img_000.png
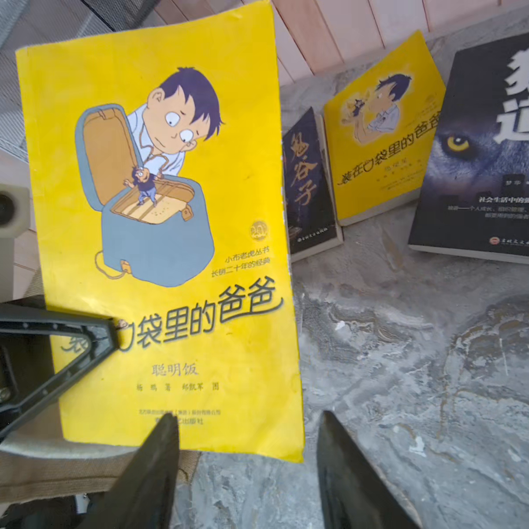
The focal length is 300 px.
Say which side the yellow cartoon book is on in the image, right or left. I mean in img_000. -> left
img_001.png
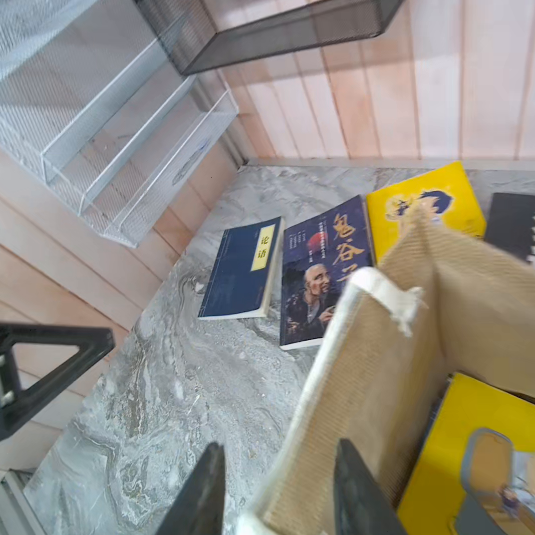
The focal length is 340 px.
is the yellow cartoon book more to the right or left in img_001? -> right
